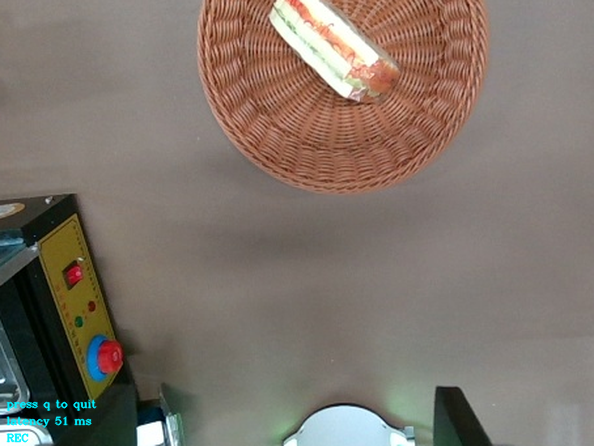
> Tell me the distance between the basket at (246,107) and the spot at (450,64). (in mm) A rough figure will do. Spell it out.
Two hundred twenty-eight millimetres.
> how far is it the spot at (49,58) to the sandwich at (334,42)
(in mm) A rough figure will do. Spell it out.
Three hundred forty-six millimetres.
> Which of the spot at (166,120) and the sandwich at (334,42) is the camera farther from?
The spot at (166,120).
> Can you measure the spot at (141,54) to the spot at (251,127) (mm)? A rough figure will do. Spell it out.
One hundred fifty-two millimetres.
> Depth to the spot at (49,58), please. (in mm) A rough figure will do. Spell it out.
Five hundred ninety-eight millimetres.
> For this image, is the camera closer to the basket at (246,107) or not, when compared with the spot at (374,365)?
Yes.
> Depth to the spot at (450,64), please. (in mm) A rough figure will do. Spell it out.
Five hundred thirty-seven millimetres.
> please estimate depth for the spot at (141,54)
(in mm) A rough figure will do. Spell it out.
Five hundred eighty-eight millimetres.
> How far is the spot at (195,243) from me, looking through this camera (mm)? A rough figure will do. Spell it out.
Six hundred seventy-three millimetres.
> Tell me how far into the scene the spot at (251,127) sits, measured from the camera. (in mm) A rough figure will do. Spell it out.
Five hundred seventy-two millimetres.
